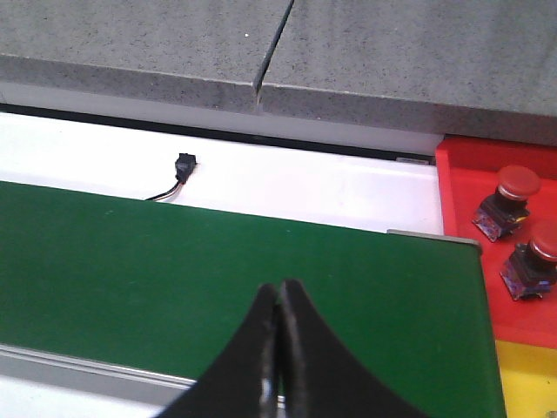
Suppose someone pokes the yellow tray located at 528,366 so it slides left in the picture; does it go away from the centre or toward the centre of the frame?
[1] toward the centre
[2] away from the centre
1
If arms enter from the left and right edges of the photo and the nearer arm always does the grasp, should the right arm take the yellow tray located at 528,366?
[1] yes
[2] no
1
